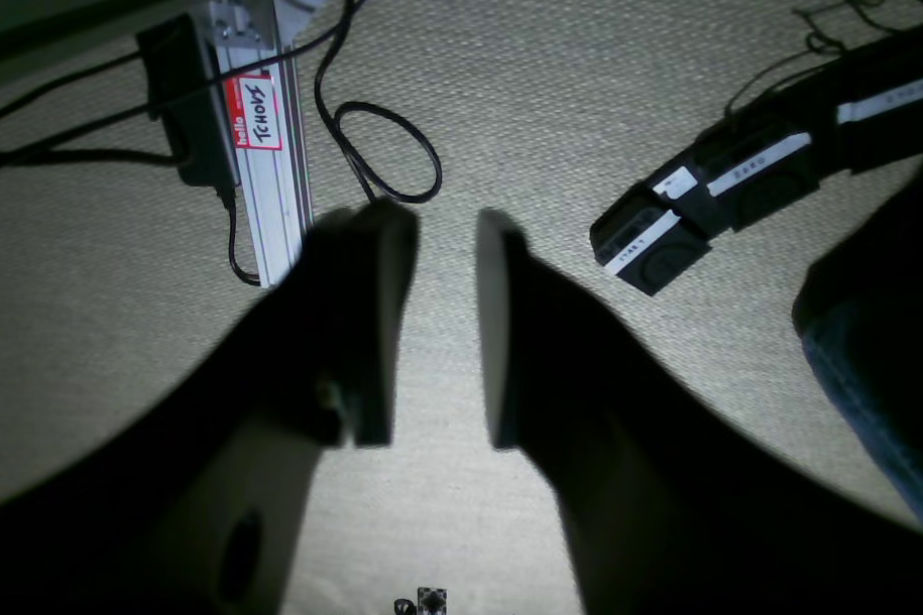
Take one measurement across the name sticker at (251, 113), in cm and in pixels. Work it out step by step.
True span ≈ 4.8 cm
Edges: (230, 117), (279, 109)
Span in the image = √((279 − 230)² + (117 − 109)²) = 50 px
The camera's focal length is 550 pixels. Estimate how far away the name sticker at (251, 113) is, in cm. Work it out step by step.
Depth = focal length × true span ÷ span in the image = 550 × 4.8 ÷ 50 = 52.8 cm
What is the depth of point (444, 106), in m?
0.618
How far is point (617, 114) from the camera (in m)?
0.617
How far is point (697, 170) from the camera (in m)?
0.573
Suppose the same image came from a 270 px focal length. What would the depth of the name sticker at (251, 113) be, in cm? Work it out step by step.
Depth = focal length × true span ÷ span in the image = 270 × 4.8 ÷ 50 = 25.9 cm
